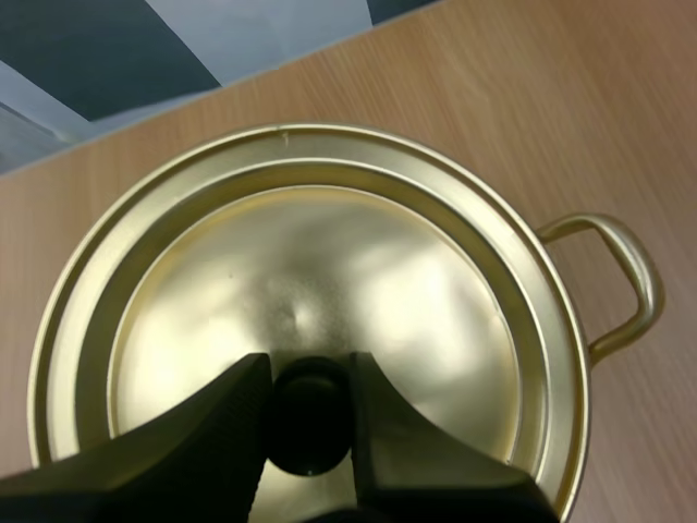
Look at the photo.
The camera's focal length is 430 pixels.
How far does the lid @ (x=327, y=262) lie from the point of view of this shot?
around 14.9 cm
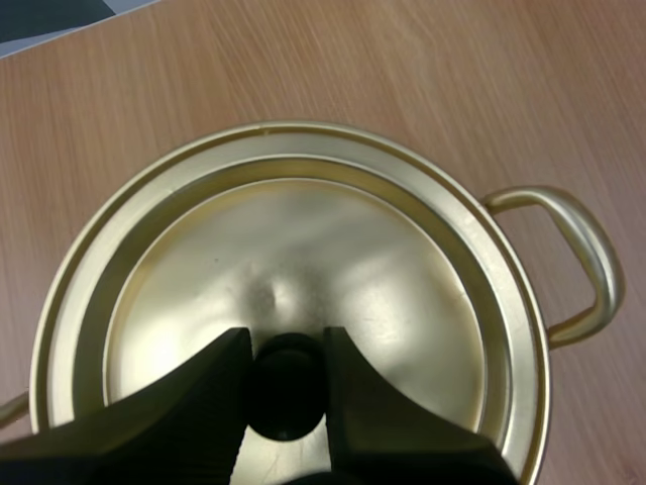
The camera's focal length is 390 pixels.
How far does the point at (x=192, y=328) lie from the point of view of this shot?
around 15.0 cm
